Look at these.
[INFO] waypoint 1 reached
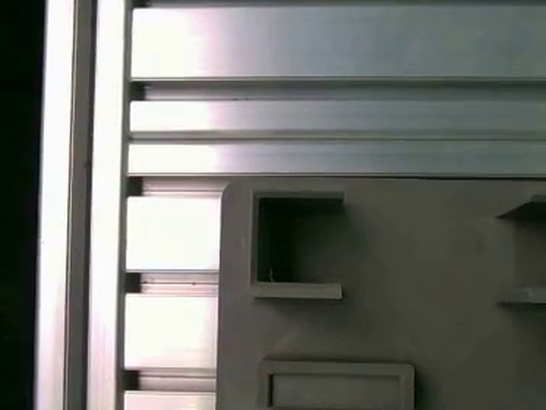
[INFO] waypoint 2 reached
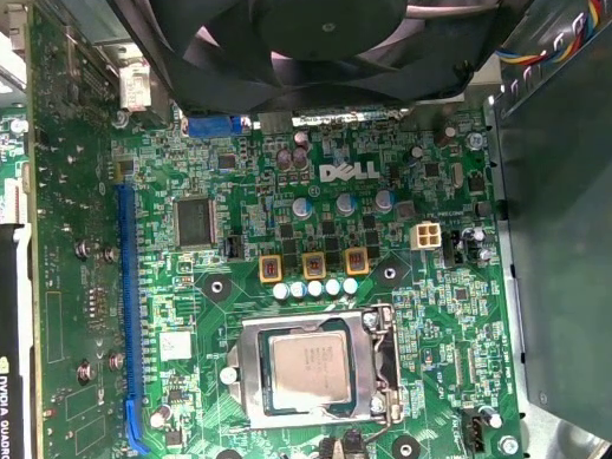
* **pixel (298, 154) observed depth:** 19.7cm.
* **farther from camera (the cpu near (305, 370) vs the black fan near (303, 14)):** The cpu.
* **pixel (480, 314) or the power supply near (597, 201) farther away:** Pixel (480, 314).
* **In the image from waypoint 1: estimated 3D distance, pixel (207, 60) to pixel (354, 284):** 11.1cm.
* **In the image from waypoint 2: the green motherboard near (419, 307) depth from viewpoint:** 20.1cm.
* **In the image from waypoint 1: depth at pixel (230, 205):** 23.5cm.
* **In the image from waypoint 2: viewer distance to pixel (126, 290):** 18.9cm.
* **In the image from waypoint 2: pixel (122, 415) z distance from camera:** 17.7cm.
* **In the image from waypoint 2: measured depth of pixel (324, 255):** 19.9cm.
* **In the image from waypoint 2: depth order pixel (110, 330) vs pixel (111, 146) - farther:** Pixel (111, 146).
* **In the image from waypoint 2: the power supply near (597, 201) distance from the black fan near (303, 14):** 11.1cm.
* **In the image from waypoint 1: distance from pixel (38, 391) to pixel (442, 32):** 22.2cm.
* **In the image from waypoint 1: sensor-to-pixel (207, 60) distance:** 25.0cm.
